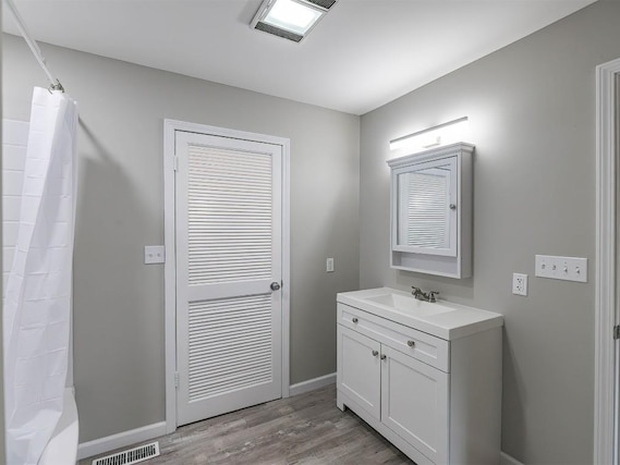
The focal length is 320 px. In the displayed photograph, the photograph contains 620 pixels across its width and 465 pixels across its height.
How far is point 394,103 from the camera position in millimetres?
2704

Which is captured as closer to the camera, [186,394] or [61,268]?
[61,268]

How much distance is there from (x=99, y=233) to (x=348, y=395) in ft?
6.76

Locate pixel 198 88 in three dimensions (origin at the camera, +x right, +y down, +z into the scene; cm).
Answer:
(-81, -105, 233)

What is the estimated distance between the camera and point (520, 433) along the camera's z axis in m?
1.85

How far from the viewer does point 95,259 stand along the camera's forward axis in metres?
1.99

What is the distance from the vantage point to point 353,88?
2516 mm

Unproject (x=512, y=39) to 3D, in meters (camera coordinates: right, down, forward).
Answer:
(1.16, -1.11, 1.86)

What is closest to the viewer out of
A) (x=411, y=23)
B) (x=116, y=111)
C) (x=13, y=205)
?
(x=13, y=205)

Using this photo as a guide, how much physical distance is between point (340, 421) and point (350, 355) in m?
0.48

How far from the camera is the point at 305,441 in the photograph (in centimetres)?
214

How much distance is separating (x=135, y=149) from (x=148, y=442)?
1.94 metres

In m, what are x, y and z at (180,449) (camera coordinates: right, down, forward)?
(-0.84, 1.39, 2.06)

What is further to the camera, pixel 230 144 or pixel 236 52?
pixel 230 144

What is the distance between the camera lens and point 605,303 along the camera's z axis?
1.52 metres

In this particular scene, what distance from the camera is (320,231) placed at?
288 cm

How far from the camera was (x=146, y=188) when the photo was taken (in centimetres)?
215

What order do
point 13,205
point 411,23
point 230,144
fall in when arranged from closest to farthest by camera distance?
point 13,205 → point 411,23 → point 230,144

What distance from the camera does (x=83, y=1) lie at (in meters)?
1.54

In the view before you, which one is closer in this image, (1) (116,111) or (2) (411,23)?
(2) (411,23)

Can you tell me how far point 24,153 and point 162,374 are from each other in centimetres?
157

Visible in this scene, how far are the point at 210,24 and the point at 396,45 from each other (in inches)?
41.9

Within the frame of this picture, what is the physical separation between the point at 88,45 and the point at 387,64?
185 centimetres
